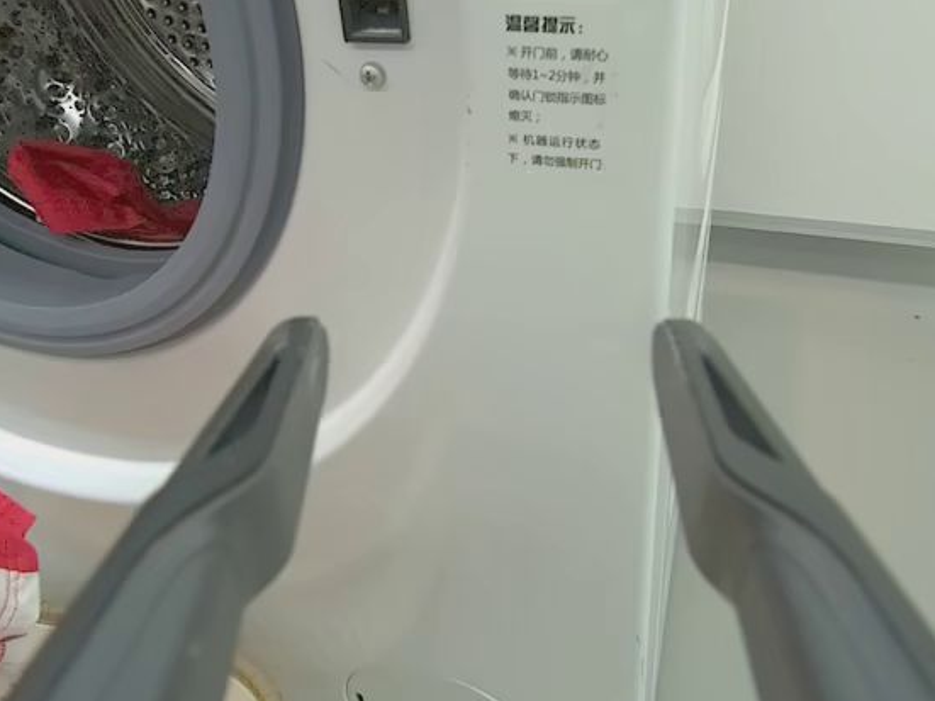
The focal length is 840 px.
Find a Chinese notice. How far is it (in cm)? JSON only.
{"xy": [559, 92], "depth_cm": 22.4}
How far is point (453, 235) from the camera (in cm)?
26.0
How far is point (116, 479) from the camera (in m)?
0.404
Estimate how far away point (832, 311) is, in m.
0.840
